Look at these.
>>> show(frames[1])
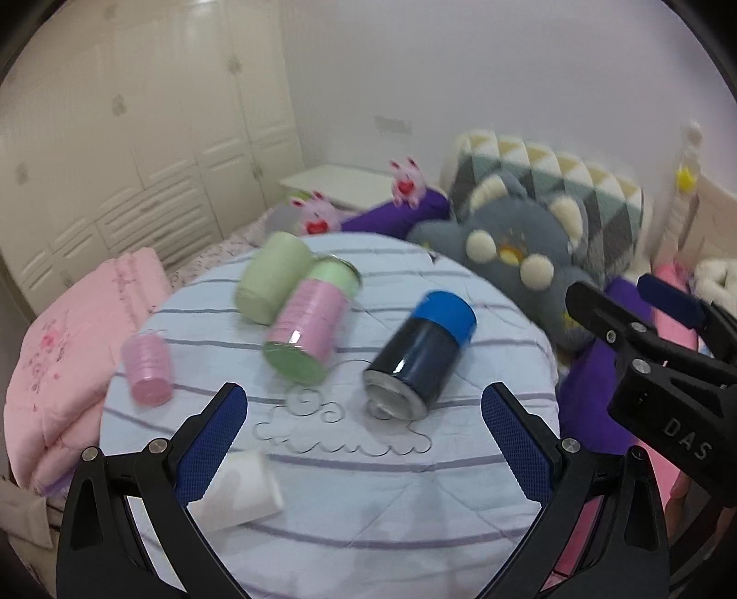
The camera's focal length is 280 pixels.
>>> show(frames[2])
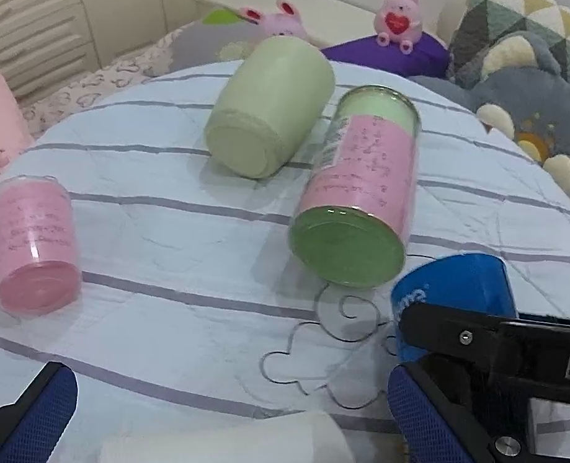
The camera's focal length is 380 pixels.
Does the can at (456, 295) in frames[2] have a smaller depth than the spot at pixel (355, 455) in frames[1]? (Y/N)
Y
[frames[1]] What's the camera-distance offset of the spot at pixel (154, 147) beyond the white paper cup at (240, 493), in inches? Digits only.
40.9
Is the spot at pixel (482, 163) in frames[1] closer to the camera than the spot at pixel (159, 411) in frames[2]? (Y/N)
N
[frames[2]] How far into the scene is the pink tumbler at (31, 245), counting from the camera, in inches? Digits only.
7.0
